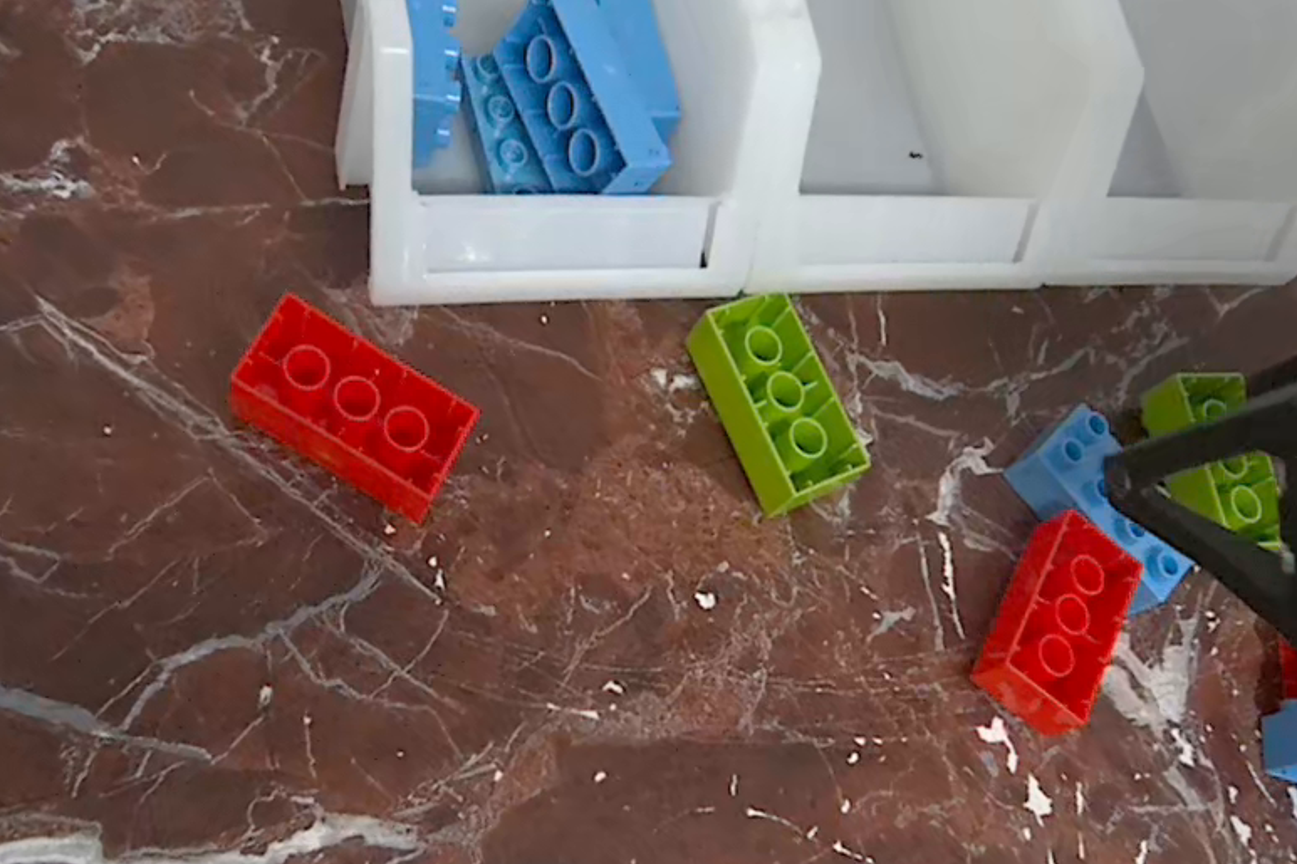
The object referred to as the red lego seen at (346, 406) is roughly 0.065 meters long.
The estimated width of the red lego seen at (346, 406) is 0.037 meters.
